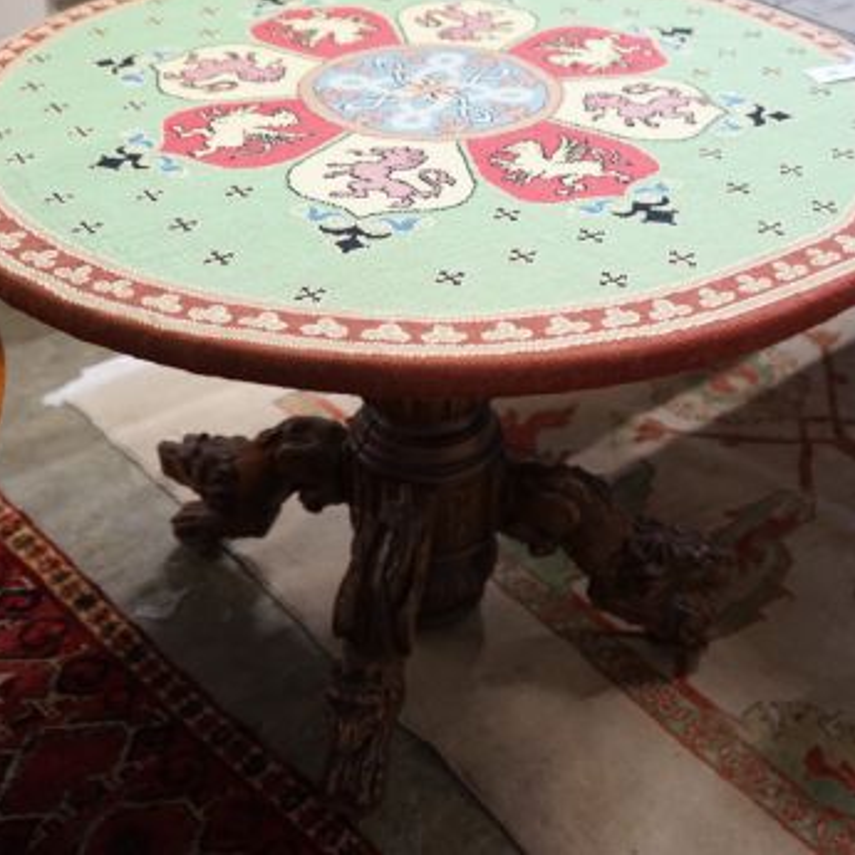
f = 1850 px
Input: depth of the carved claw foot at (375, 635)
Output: 208 centimetres
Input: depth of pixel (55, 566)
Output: 241 centimetres
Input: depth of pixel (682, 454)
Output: 265 centimetres
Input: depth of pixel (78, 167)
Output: 185 centimetres
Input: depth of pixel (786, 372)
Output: 287 centimetres
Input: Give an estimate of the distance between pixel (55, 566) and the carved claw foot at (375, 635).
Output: 54 centimetres
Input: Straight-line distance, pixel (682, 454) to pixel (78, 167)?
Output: 111 centimetres
